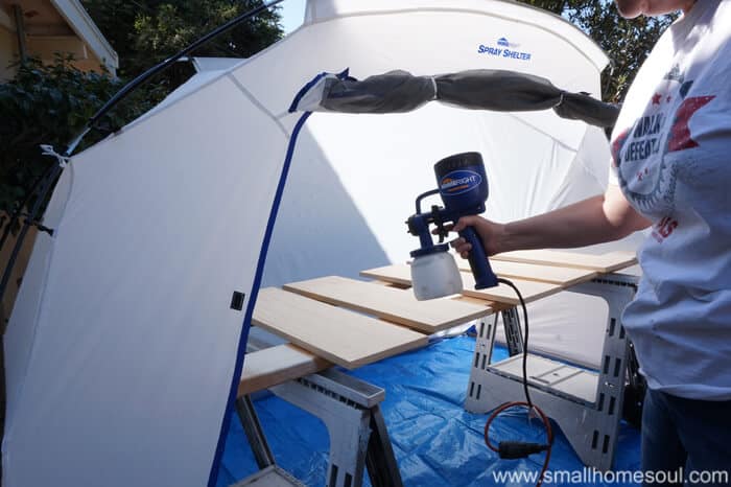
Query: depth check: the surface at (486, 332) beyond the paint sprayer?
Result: Yes.
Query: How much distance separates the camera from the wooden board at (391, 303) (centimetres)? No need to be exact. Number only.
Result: 141
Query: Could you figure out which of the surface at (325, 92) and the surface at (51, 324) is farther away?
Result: surface at (325, 92)
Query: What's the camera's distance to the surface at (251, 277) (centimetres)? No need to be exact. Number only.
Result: 115
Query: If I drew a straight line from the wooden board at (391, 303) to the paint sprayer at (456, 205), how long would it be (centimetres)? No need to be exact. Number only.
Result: 43
